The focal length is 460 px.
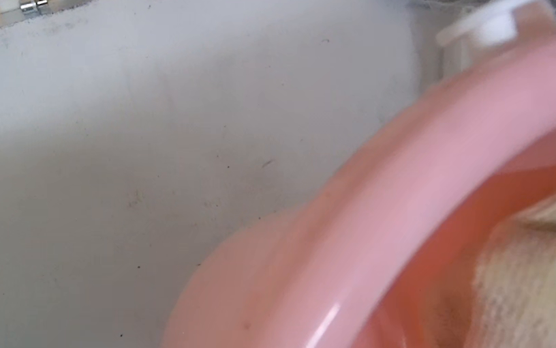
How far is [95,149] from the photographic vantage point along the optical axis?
365 millimetres

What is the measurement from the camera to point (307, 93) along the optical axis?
1.387 feet

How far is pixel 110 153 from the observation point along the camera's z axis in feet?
1.200

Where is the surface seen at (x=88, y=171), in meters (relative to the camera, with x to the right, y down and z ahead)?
(-0.155, -0.002, 0.354)

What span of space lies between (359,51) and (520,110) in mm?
396

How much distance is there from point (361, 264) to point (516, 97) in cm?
3.0

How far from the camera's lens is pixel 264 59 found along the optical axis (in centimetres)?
43.5

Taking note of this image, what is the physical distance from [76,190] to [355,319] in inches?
13.04

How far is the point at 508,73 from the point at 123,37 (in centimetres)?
40.7

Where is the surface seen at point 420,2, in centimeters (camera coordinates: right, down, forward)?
(12.6, -14.4, 49.1)

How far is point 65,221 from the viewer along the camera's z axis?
330 mm

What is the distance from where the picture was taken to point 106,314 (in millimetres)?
301

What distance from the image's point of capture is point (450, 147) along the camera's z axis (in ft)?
0.218

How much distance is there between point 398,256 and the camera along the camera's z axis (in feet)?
0.207

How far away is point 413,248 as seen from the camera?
0.065 metres

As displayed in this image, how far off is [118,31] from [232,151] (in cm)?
15.8

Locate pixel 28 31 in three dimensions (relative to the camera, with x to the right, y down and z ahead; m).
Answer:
(-0.231, -0.122, 0.413)

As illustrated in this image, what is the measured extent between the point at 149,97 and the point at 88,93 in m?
0.053
